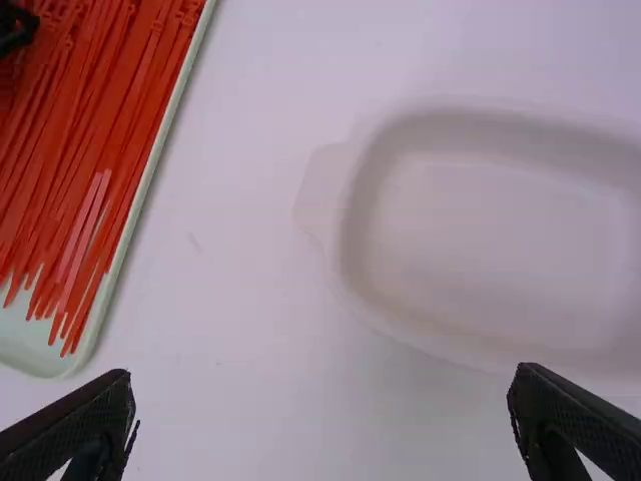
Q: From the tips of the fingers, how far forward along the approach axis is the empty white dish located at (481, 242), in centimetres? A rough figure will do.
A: 15 centimeters
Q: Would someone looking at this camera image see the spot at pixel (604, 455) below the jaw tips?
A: yes
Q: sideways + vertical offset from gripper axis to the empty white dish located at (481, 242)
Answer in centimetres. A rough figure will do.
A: right: 10 centimeters; down: 3 centimeters
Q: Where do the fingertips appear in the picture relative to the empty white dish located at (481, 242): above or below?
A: below
